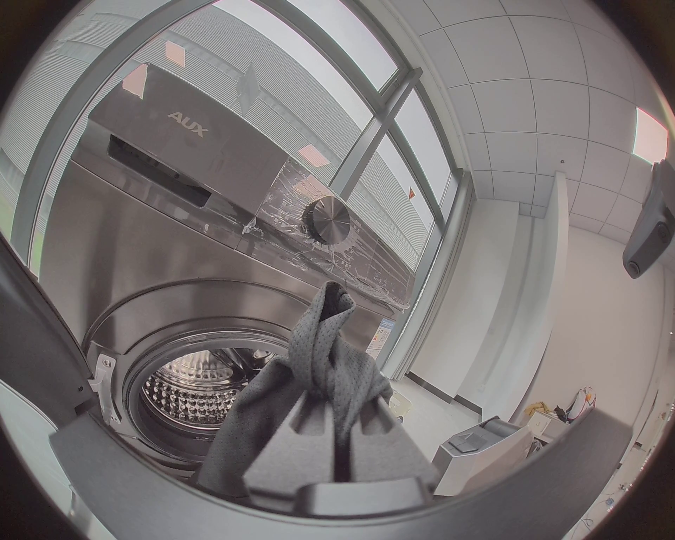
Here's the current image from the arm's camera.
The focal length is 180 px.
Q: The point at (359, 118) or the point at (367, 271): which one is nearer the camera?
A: point at (367, 271)
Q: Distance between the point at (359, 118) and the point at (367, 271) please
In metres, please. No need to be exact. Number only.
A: 1.3
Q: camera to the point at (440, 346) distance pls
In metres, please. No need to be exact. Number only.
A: 2.0
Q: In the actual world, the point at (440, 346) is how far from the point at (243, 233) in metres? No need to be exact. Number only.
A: 2.6
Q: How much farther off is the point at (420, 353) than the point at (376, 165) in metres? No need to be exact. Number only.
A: 0.9
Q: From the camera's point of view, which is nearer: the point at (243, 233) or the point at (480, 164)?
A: point at (243, 233)
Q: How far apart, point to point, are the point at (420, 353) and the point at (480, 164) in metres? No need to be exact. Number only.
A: 2.6
